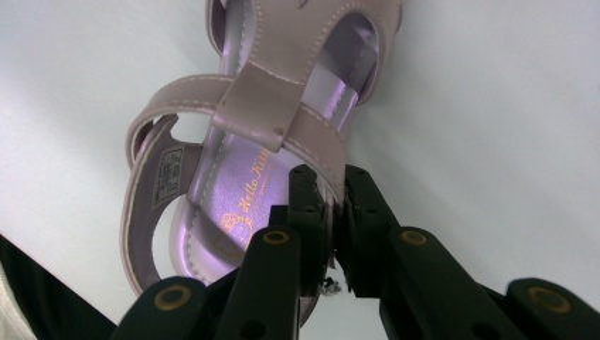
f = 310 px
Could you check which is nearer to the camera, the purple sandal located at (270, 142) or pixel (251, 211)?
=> The purple sandal located at (270, 142).
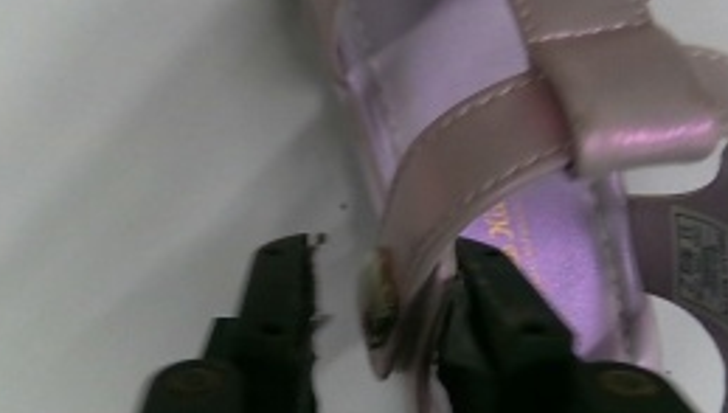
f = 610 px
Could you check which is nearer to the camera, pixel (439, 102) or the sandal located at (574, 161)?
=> The sandal located at (574, 161).
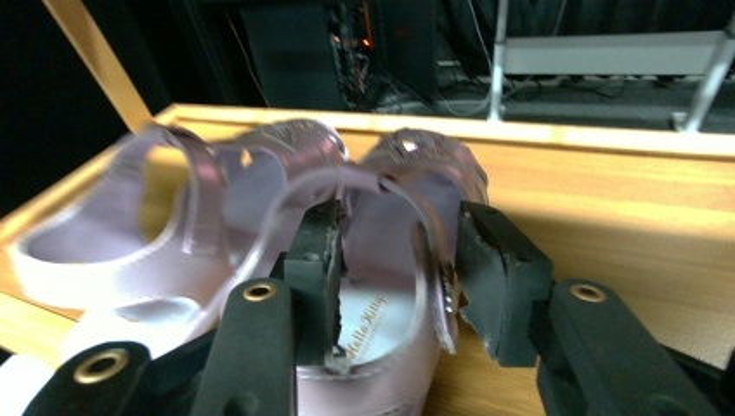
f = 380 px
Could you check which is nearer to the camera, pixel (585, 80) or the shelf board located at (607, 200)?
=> The shelf board located at (607, 200).
